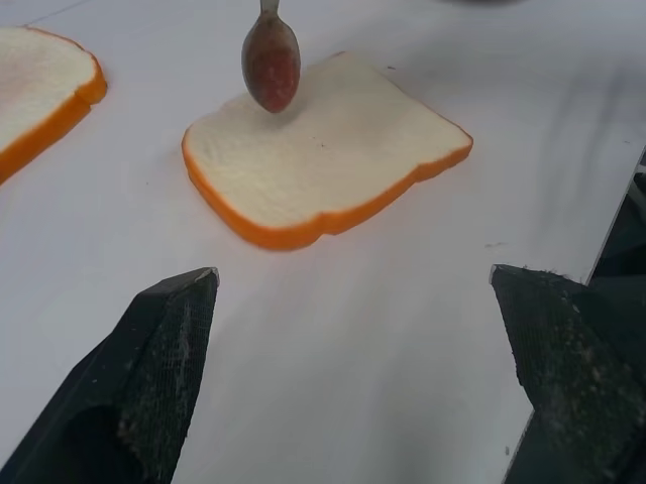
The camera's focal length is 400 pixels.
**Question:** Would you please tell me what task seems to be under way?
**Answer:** Apparently spreading something on bread with a spoon.

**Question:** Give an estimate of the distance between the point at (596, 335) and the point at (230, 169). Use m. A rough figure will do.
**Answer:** 0.17 m

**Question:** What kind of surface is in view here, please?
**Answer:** It is a plain, smooth, whitish surface.

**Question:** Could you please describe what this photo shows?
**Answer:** Two slices of white bread with orange-brown crusts, which look like toys, lie on a pale surface, one of them cut off by the left edge. The bowl of a spoon with something reddish on it is over the more central slice. Dark gripper fingers reach in from the lower left and right.

